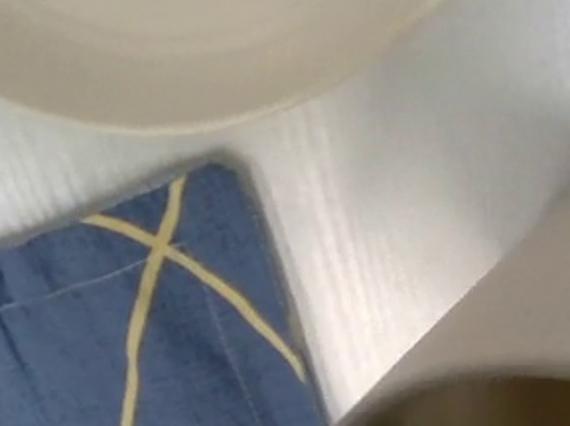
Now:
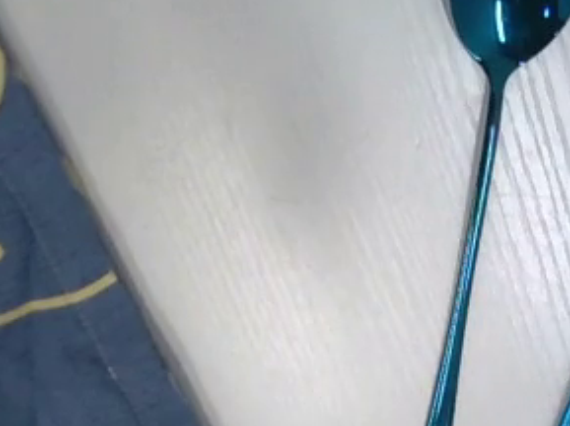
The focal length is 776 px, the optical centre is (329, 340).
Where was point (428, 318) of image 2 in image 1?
out of view
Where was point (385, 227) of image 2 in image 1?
out of view
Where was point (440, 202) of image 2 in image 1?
out of view
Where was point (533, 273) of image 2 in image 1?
out of view
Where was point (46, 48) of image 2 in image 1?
out of view
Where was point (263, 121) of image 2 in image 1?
out of view
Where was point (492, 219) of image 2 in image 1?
out of view
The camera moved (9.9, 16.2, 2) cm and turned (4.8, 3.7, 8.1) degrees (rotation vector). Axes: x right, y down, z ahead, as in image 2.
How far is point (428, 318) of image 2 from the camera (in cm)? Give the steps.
Same point in image 1: out of view, so can't triangulate
Estimated depth ~ 27.3 cm
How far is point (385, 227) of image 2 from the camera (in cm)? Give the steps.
Same point in image 1: out of view, so can't triangulate
Estimated depth ~ 26.1 cm
